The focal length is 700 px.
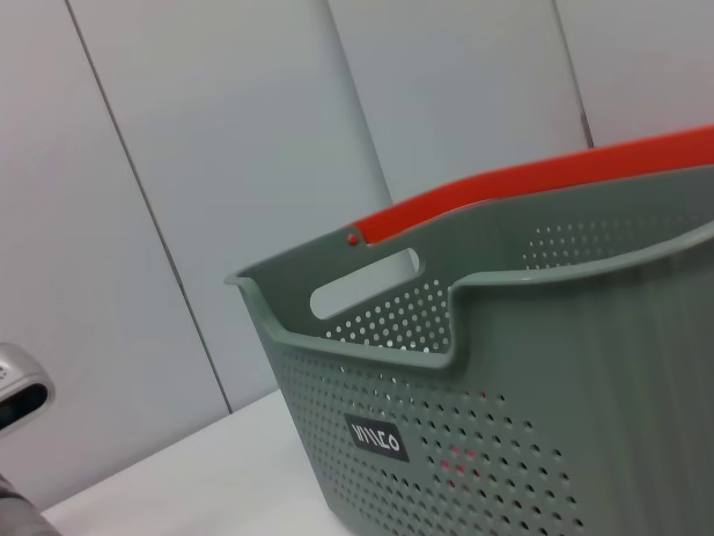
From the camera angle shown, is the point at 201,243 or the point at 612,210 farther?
the point at 201,243

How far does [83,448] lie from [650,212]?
2.124 ft

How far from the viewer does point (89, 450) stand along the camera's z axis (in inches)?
31.59

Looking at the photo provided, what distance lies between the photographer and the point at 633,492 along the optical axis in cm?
25.2

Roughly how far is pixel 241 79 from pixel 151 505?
490 millimetres

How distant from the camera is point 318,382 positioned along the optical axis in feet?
1.390

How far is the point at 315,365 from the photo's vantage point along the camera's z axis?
0.417 m

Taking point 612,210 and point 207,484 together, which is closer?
point 612,210

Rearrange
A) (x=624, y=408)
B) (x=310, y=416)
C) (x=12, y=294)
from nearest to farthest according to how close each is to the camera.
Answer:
1. (x=624, y=408)
2. (x=310, y=416)
3. (x=12, y=294)

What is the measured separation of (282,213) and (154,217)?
15.6cm

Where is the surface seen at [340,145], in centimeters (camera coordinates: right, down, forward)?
(-2.1, -15.9, 90.9)

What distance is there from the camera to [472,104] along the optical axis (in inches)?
27.51

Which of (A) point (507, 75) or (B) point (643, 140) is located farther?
(A) point (507, 75)

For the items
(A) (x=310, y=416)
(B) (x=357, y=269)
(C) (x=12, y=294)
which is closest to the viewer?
(A) (x=310, y=416)

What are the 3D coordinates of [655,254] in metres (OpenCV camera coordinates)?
(0.093, -0.004, 0.221)

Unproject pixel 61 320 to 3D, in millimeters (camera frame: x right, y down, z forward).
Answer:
(-326, 58, 782)

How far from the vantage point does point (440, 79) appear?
0.731 metres

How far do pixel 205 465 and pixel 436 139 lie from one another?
427 millimetres

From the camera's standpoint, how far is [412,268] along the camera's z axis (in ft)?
3.204

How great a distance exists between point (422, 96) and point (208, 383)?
16.68 inches

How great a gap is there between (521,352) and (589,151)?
0.293m

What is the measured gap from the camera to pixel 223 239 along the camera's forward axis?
854mm

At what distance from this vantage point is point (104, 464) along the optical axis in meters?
0.809
